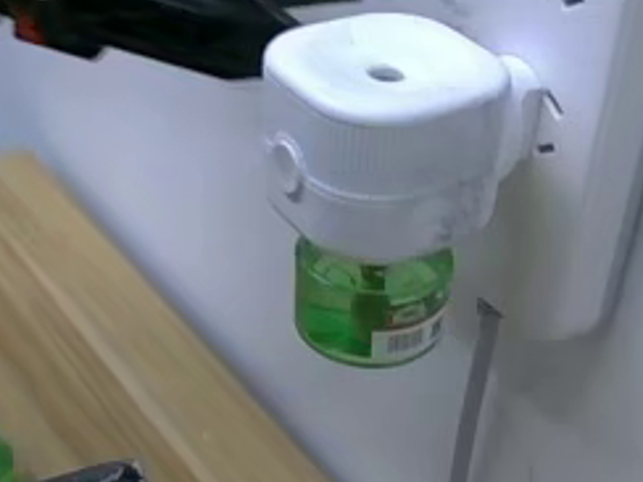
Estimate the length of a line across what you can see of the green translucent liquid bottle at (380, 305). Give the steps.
Actual span ≈ 3.9 cm
Opposite edges: (297, 300), (441, 310)
Span in pixels = √((441 − 297)² + (310 − 300)²) = 144 px
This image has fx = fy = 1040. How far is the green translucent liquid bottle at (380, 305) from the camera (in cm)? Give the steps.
Distance = focal length × actual span / span in pixels = 1040 × 3.9 / 144 = 28.2 cm
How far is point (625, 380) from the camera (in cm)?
35.4
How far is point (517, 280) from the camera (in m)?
0.33
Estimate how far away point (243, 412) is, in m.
0.57
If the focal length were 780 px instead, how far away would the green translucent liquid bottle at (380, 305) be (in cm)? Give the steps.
Distance = focal length × actual span / span in pixels = 780 × 3.9 / 144 = 21.1 cm
